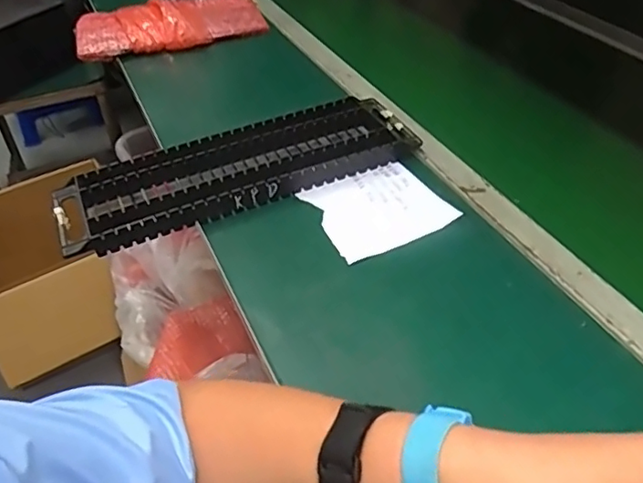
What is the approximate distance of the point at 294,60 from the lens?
115.6 centimetres

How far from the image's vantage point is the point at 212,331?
1.058m

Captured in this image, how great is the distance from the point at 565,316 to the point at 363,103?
0.419m

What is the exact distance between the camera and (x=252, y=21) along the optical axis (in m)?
1.142

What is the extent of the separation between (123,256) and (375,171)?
0.565 meters

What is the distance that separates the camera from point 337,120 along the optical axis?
0.841 m

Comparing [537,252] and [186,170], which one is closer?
[537,252]

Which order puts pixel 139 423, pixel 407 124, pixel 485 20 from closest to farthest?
pixel 139 423
pixel 407 124
pixel 485 20

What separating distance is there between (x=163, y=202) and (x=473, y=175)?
38.1 centimetres

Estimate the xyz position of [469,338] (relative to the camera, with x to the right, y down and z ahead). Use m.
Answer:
(0.144, 0.095, 0.597)

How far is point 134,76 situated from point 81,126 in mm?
1167

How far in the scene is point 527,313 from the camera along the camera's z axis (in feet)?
1.971

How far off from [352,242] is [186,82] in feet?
2.077

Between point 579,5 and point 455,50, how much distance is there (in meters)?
0.262

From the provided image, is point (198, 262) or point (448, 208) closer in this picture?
point (448, 208)

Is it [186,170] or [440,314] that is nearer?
[440,314]

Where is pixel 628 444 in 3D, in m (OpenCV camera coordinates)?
(0.132, 0.087, 0.269)

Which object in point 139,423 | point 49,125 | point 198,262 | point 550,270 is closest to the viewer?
point 139,423

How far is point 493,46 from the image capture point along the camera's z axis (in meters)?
1.260

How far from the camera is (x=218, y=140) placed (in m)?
0.787

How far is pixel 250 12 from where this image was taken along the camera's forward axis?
1.149m

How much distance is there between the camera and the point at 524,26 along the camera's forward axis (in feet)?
3.988

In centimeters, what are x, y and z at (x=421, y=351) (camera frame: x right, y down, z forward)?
(9.7, 10.8, 59.0)
